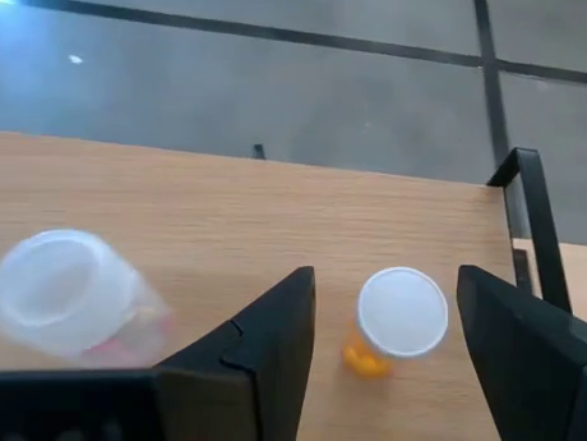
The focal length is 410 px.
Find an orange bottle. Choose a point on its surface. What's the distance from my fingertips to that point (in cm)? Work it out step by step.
Where the fingertips would meet: at (394, 283), depth ≈ 10.9 cm
Orange bottle: at (402, 316), depth ≈ 11.5 cm
Forward = object depth - fingertip depth = 11.5 - 10.9 = 0.6 cm
Right of the fingertips ≈ 0.3 cm
Down from the fingertips ≈ 1.0 cm
Distance = sqrt(forward^2 + right^2 + down^2) = sqrt(0.6^2 + 0.3^2 + 1.0^2) = 1.2 cm
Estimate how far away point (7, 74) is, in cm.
126.7
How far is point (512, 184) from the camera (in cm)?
23.7
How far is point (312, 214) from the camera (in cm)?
19.8
